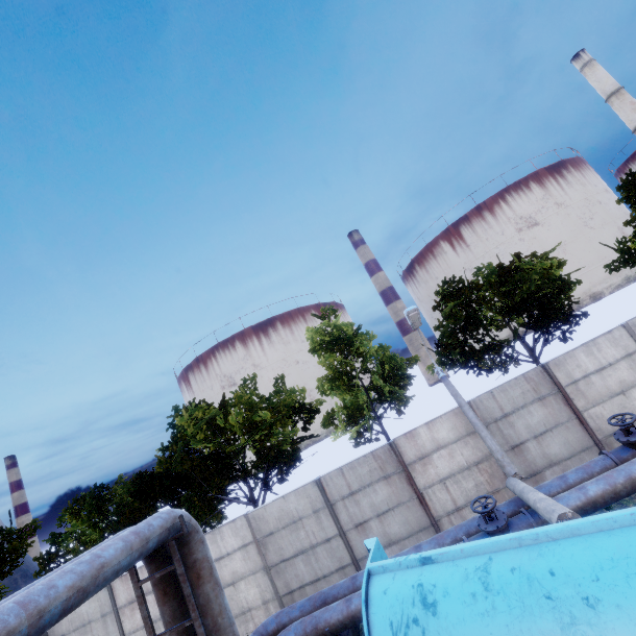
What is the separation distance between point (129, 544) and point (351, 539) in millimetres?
7775

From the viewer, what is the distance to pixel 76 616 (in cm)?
1223

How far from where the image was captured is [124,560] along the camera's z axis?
559cm

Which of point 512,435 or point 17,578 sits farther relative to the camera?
point 17,578

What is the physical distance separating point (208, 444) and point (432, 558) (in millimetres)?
10694

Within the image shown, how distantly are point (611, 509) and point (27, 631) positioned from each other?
40.6ft

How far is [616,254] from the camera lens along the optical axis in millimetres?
69080

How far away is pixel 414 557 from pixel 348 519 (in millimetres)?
6195

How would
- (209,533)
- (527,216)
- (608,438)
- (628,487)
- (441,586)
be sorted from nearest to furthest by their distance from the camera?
(441,586) → (628,487) → (608,438) → (209,533) → (527,216)

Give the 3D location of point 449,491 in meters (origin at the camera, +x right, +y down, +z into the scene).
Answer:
(4.36, 5.77, 11.04)

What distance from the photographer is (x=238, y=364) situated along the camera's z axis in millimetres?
78310

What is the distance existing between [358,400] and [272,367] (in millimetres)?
59657

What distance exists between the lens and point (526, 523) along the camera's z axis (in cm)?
802

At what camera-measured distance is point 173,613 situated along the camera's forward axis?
23.3ft

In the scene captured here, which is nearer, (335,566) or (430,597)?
(430,597)

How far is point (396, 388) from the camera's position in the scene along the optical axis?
15924mm

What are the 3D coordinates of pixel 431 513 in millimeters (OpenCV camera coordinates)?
(3696, 6421, 10920)

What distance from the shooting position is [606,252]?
69.0m

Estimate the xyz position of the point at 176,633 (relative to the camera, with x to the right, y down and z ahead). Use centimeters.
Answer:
(-297, 662, 701)

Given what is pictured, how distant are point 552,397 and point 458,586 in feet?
27.9

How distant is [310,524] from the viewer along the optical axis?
11.4m

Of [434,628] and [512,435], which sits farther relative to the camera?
[512,435]

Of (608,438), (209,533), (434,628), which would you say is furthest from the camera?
(209,533)
